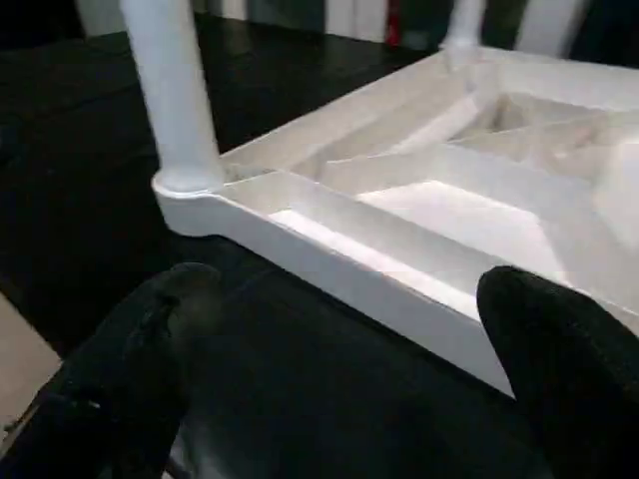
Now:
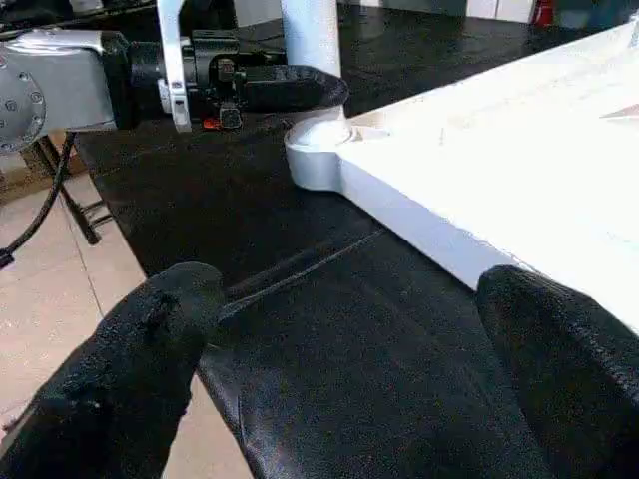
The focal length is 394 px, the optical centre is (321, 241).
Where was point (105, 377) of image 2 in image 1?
on the gripper
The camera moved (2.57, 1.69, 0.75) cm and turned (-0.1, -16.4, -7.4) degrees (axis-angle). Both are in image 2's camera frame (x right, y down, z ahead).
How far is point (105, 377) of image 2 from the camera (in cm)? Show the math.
Same point in image 1: it moves with the camera, so can't triangulate
Depth ≈ 6.4 cm
